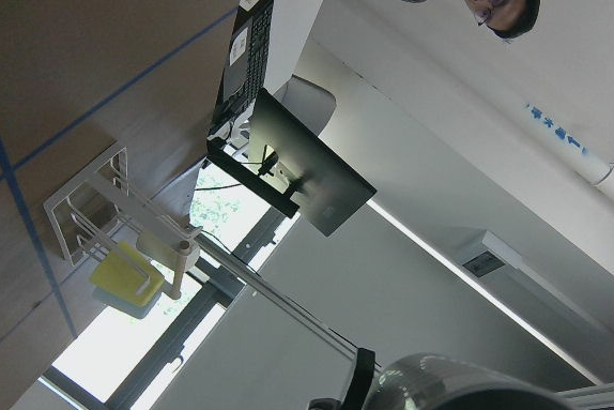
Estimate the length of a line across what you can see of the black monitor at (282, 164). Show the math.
True span ≈ 31.1 cm
Opposite edges: (249, 135), (344, 220)
Span in the image = √((344 − 249)² + (220 − 135)²) = 127 px
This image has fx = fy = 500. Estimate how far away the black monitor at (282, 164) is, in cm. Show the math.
Depth = focal length × true span / span in the image = 500 × 31.1 / 127 = 122.4 cm
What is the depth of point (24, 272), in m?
0.706
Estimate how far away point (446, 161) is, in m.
2.446
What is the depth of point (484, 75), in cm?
242.8
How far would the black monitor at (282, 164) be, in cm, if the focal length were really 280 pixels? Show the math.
Depth = focal length × true span / span in the image = 280 × 31.1 / 127 = 68.6 cm
